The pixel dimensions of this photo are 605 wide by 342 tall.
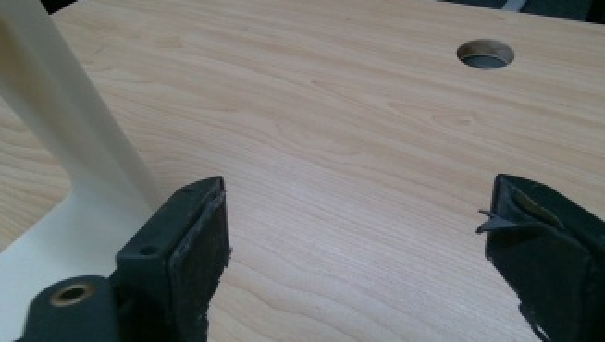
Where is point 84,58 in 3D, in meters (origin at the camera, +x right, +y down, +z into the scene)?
(-0.245, -0.127, 0.464)

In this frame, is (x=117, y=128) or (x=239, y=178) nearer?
(x=117, y=128)

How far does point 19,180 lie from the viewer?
33.4cm

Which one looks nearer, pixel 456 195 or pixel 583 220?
pixel 583 220

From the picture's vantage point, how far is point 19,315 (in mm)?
234

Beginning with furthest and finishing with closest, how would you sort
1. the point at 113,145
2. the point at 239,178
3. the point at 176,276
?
the point at 239,178, the point at 113,145, the point at 176,276

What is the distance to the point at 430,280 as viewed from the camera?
8.64 inches

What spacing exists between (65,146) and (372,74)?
244 millimetres

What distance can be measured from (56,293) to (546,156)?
0.29 meters

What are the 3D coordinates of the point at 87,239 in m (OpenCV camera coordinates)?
(-0.137, 0.044, 0.263)

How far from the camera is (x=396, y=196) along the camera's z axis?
0.26 metres

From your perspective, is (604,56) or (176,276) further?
(604,56)

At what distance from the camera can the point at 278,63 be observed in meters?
0.39

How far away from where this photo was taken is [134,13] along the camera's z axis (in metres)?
0.53

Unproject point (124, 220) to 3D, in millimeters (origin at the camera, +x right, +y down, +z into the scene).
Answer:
(-111, 31, 257)

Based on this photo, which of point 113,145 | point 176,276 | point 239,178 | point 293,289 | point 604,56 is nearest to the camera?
point 176,276

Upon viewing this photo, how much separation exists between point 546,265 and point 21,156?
0.40m

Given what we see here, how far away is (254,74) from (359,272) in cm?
23.1

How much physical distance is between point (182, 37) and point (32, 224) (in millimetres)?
257

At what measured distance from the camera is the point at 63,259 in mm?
256

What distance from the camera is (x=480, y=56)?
359 millimetres

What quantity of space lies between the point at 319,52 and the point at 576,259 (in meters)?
0.35

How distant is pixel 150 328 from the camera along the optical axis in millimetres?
70
